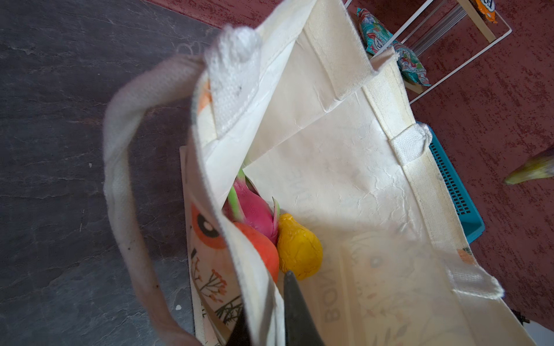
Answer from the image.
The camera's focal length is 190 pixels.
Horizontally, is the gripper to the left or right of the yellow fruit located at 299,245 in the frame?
Left
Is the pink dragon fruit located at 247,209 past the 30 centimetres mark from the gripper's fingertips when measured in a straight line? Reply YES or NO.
NO
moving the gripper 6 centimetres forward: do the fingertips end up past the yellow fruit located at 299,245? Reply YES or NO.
NO
